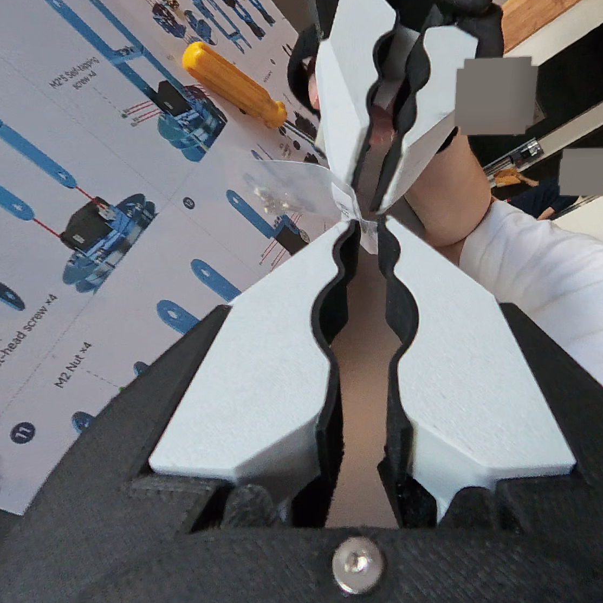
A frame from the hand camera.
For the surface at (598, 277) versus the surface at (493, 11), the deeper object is the surface at (598, 277).
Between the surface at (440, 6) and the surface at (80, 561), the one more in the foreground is the surface at (80, 561).
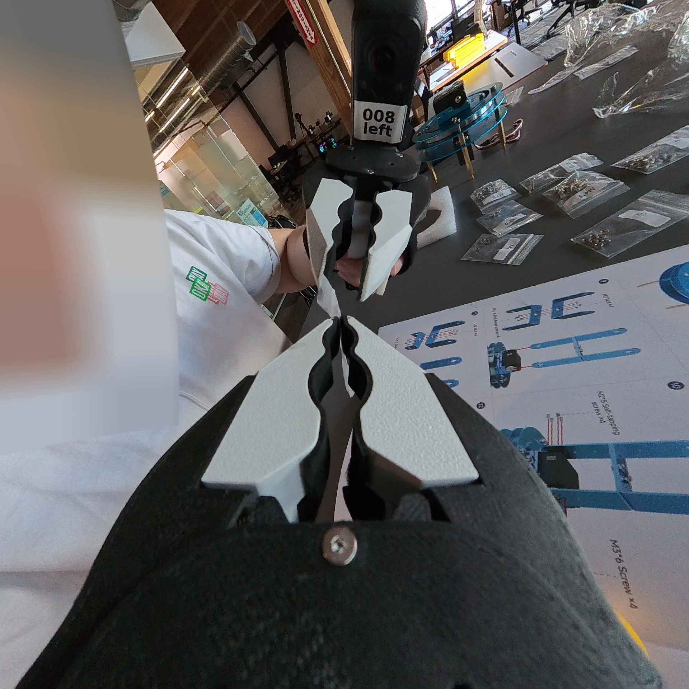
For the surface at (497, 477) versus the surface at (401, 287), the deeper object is the surface at (401, 287).
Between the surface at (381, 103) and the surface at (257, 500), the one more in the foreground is the surface at (257, 500).
